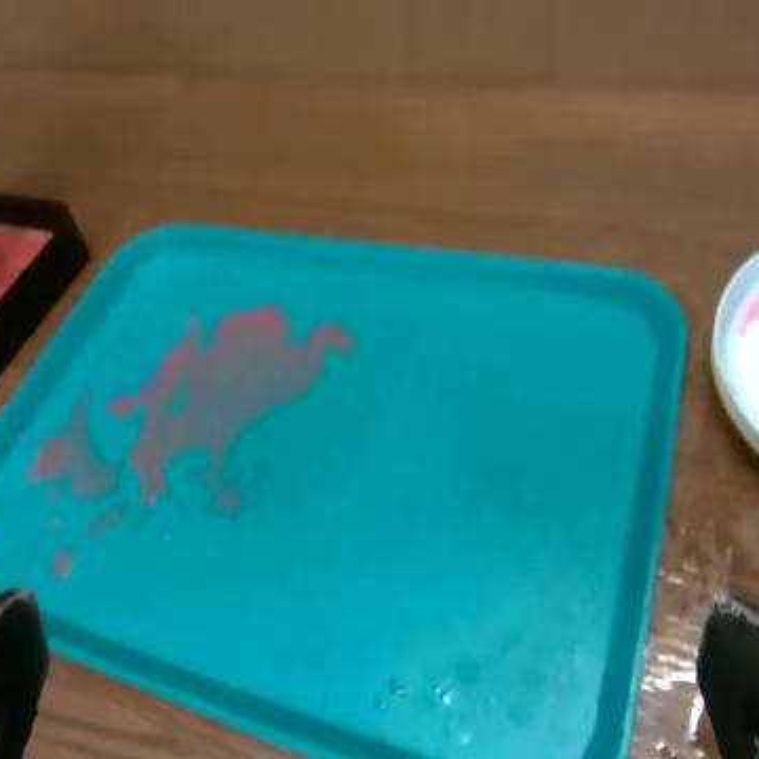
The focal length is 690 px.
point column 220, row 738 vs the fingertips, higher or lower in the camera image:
lower
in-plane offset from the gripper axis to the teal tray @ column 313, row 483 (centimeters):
left by 3, then down by 15
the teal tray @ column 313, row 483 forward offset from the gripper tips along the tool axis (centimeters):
26
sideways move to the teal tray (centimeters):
left by 3
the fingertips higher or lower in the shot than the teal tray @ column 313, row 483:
lower
